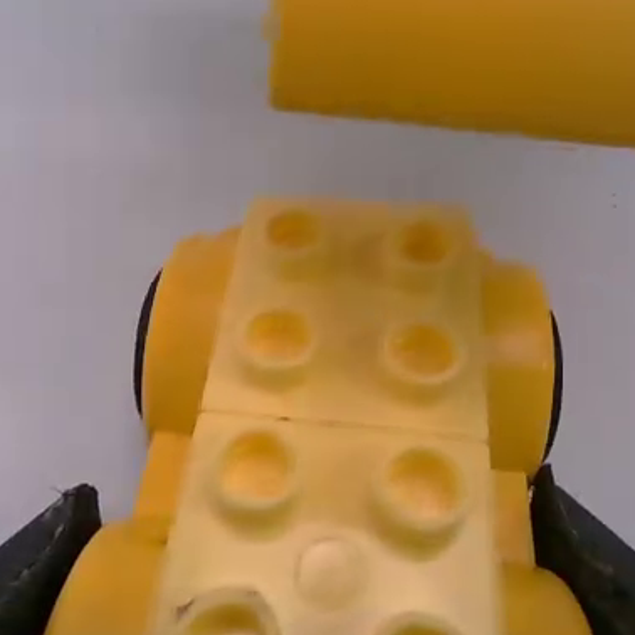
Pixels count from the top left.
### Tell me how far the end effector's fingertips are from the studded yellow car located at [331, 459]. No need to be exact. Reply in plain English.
From the end effector fingertips to the studded yellow car located at [331, 459] it is 3 centimeters.

